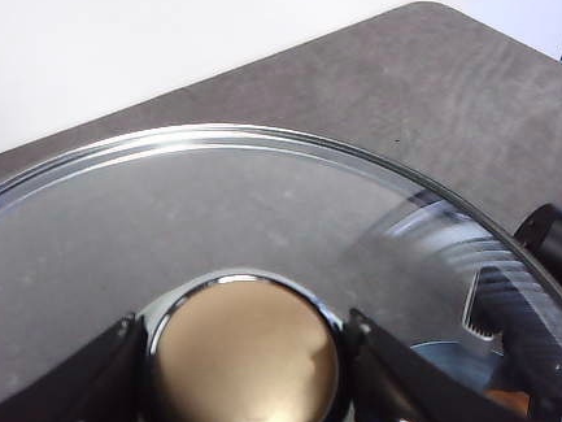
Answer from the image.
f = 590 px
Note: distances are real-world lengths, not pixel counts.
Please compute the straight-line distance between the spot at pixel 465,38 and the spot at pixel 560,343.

93.1 cm.

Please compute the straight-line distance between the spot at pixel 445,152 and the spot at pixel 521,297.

61.6 cm.

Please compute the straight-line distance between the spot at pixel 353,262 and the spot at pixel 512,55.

62.8 cm.

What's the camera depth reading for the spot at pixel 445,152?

82.3 cm.

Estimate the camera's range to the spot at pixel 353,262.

56.6 cm.

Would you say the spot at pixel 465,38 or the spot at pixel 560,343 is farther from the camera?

The spot at pixel 465,38.

